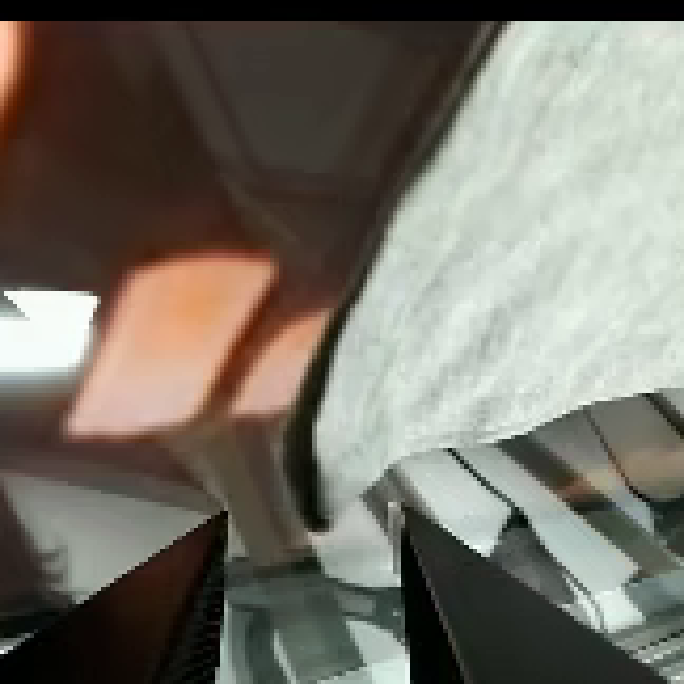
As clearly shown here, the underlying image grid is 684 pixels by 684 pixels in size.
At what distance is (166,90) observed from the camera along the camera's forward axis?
0.519 ft

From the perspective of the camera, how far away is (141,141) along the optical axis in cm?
16.2

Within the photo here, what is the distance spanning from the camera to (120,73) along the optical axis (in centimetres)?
15.2

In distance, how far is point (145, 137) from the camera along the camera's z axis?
162 mm

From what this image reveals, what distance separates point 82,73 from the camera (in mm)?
149

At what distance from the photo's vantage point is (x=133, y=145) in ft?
0.530

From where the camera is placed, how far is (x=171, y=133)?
164mm

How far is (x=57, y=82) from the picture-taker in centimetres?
14.8
